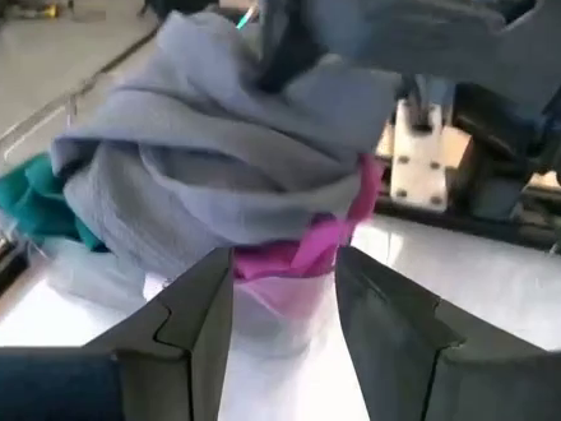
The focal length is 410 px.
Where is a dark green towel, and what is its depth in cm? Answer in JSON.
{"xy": [28, 190], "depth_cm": 24.7}
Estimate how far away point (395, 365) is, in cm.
7.3
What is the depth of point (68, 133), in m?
0.222
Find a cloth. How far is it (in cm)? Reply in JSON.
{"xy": [207, 163], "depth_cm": 19.9}
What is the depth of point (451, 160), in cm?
40.7
